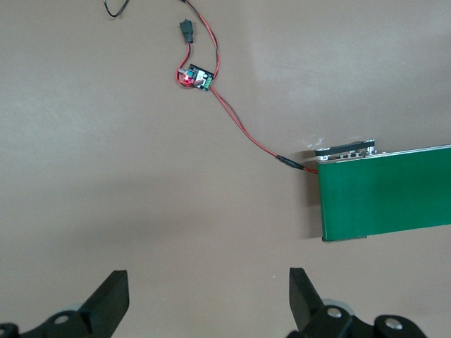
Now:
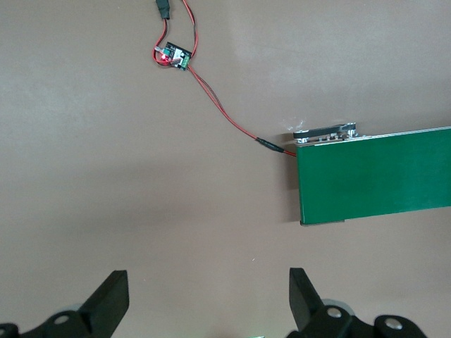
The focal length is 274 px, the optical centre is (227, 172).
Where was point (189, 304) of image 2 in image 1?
[208, 324]
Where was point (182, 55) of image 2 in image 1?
[204, 77]
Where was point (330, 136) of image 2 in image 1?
[351, 154]
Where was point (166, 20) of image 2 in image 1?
[190, 43]
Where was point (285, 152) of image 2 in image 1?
[305, 169]
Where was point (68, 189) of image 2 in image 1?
[89, 208]
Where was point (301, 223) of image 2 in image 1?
[323, 239]
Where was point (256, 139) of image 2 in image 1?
[276, 156]
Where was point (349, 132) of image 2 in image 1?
[369, 148]
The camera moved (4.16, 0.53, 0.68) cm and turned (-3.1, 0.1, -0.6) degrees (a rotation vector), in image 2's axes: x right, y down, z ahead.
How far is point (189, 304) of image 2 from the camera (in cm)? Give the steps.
Match in image 1: (208, 324)
Lens distortion: small
Corrected for the turn = (208, 324) rotated by (3.1, -0.1, 0.6) degrees = (207, 305)
Shift in x = 207 − 189 = 18 px
Pixels from centre = 207 − 227 = -20 px
Depth = (focal length × move right − pixels from centre × move ahead) / shift = (274 × 4.16 − (-20) × 0.68) / 18 = (1139.84 − (-13.6)) / 18 = 1153.44 / 18 = 64.1 cm
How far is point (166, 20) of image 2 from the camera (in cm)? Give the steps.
Match in image 1: (190, 43)
Lens distortion: small
Corrected for the turn = (190, 43) rotated by (3.1, -0.1, 0.6) degrees = (190, 24)
Shift in x = 190 − 166 = 24 px
Pixels from centre = 190 − 227 = -37 px
Depth = (focal length × move right − pixels from centre × move ahead) / shift = (274 × 4.16 − (-37) × 0.68) / 24 = (1139.84 − (-25.16)) / 24 = 1165 / 24 = 48.5 cm
